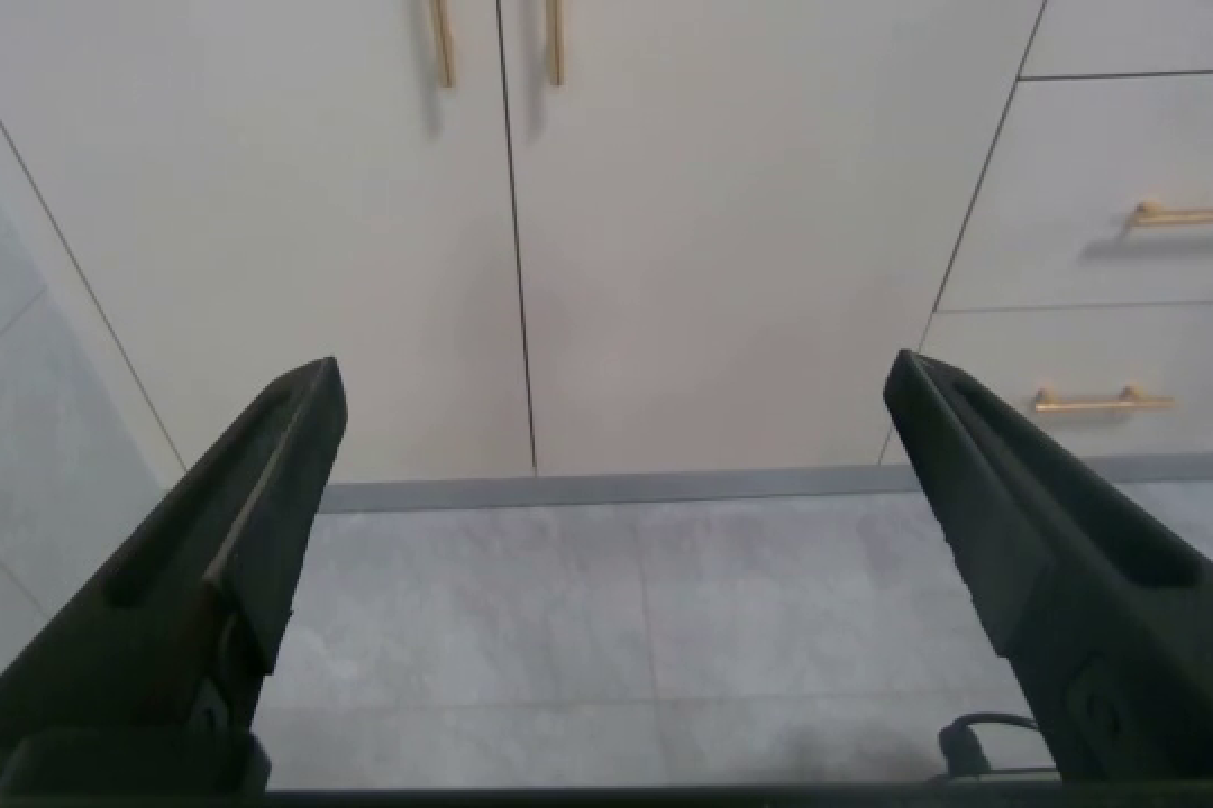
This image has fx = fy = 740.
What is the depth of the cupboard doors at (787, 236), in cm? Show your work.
Actual span ≈ 39.1 cm
Opposite edges: (522, 236), (955, 236)
Span in the image = 955 − 522 = 433 px
Depth = focal length × actual span / span in the image = 740 × 39.1 / 433 = 66.8 cm
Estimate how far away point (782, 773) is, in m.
0.762
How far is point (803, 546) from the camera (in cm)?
93.9
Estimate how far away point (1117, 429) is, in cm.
85.1
